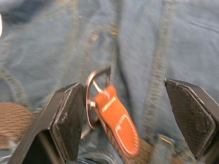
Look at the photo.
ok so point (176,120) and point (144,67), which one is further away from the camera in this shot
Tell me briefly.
It's point (144,67).
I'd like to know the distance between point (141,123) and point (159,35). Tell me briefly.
Around 11.0 centimeters.
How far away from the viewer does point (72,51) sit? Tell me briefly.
Its depth is about 19.1 centimeters.
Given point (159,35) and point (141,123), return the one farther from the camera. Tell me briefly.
My answer is point (159,35).
